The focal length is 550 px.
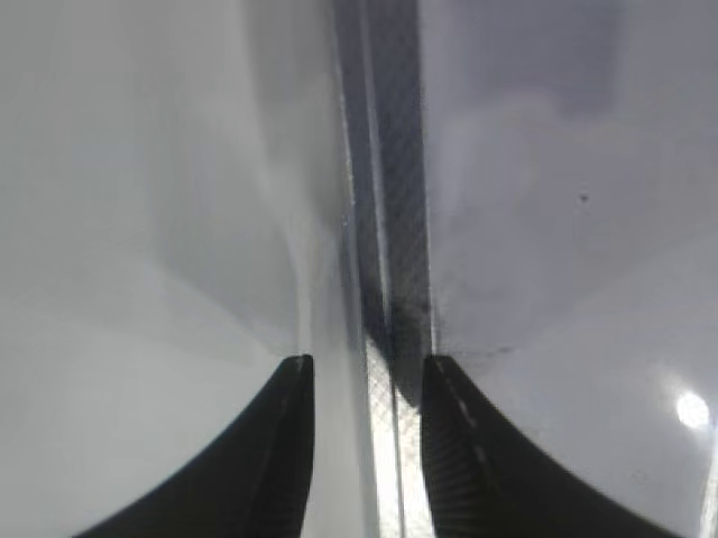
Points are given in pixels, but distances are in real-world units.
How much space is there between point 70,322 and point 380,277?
7.2 cm

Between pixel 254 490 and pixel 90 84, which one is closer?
pixel 254 490

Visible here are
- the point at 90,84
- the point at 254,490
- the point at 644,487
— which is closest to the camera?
the point at 254,490

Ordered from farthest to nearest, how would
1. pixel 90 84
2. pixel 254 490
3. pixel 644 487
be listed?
pixel 644 487, pixel 90 84, pixel 254 490

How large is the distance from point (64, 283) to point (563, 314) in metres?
0.118

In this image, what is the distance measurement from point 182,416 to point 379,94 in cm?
9.1

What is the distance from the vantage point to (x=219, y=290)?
12.9 cm

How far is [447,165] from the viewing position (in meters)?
0.123

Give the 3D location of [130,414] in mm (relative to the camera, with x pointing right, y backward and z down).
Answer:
(-56, -135, 40)

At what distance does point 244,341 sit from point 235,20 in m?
0.072

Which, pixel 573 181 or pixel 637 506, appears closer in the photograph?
pixel 573 181

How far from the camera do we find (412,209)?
0.410ft

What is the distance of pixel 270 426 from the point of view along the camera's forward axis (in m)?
0.087

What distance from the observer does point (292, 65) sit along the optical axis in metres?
0.115

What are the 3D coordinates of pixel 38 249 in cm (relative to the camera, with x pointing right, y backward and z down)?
(-6.9, -12.1, 0.0)

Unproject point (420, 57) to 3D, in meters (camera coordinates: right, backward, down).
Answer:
(0.013, -0.115, -0.040)

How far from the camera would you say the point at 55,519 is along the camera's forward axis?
0.465ft

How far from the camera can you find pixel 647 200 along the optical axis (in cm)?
13.1

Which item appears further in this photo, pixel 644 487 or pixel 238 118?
pixel 644 487

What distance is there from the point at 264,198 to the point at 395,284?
0.036 meters

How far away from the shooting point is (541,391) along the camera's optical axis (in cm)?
14.4

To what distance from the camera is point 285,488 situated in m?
0.083

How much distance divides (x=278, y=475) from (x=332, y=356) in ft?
0.198
